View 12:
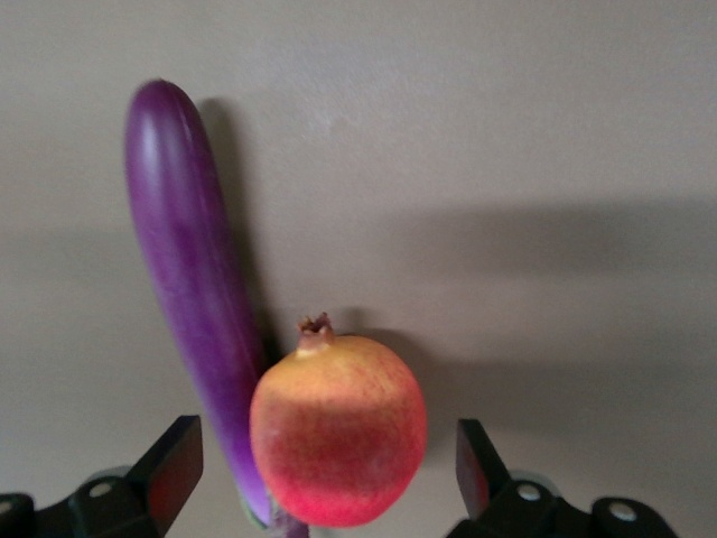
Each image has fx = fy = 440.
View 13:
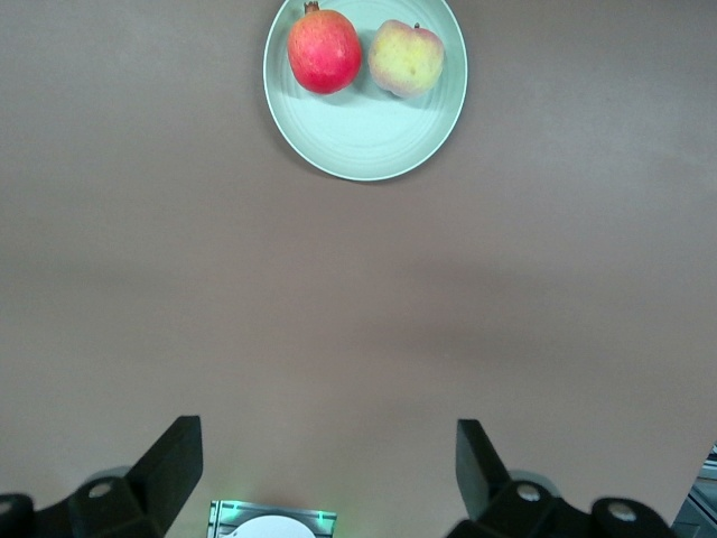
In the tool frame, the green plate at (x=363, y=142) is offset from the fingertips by 0.02 meters right, 0.17 meters up and 0.37 meters forward.
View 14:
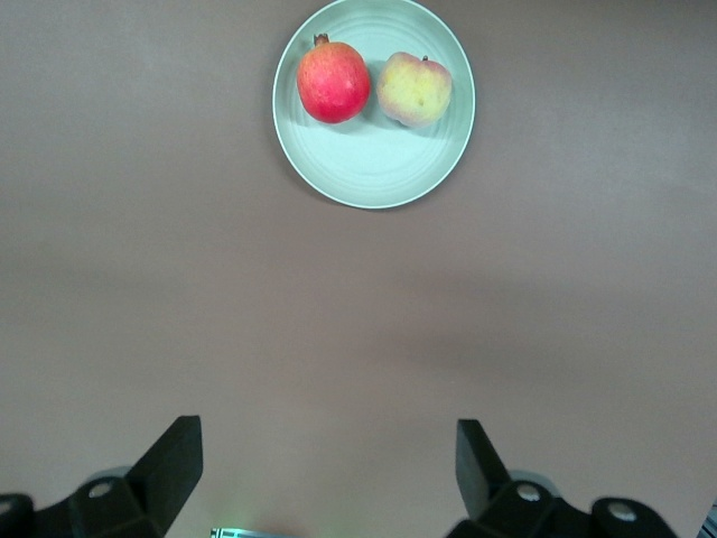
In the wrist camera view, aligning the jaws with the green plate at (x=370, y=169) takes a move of 0.02 meters right and 0.14 meters up.
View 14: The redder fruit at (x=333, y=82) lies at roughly 0.43 meters from the camera.
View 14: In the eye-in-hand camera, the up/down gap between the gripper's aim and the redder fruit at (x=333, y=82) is 0.22 meters up.
